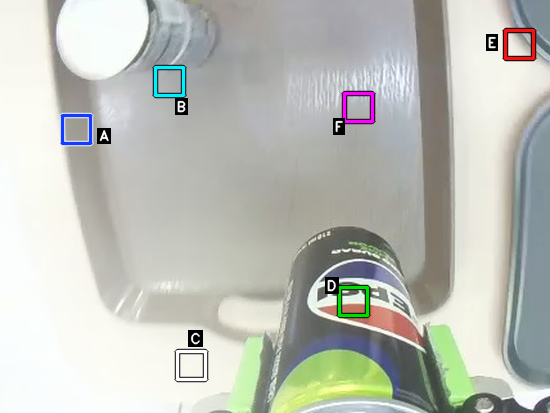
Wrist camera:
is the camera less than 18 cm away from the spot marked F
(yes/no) no
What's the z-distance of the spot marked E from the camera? 28.2 cm
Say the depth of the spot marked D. 13.1 cm
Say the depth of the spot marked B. 33.2 cm
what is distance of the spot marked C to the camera 41.3 cm
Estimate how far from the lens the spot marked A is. 34.3 cm
